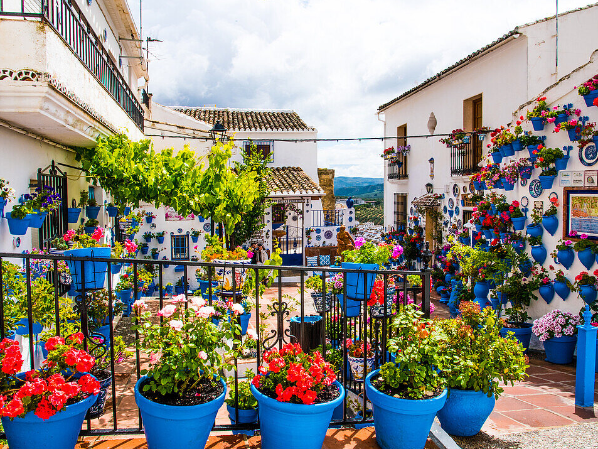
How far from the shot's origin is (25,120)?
4.57 metres

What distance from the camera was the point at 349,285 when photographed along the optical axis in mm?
5189

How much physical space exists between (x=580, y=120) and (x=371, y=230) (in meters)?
14.9

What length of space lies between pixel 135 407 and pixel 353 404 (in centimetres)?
255

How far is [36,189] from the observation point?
5.58 metres

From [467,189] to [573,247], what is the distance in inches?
234

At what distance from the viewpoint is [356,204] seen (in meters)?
17.7

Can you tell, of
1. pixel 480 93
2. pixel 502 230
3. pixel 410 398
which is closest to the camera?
pixel 410 398

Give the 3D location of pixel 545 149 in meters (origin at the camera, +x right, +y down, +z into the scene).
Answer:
(3.85, -1.17, 6.97)

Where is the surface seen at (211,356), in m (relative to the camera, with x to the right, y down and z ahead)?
(-0.49, 0.74, 2.58)

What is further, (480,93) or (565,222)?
(480,93)

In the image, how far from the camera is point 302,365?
2.79 meters

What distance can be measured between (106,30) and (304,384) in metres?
9.40

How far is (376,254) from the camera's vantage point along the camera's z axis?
5.18 metres

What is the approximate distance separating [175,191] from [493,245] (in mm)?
5506

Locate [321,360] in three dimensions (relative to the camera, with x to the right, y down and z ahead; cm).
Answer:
(14, 85, 283)

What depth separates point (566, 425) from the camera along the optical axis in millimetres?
3858

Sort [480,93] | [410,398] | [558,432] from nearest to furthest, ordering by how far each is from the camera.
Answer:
[410,398], [558,432], [480,93]

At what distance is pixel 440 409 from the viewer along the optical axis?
3.18 metres

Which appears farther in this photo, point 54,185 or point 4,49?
point 54,185

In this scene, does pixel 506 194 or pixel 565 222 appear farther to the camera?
pixel 506 194

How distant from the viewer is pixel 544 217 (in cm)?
704

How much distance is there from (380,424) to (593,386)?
2691 mm
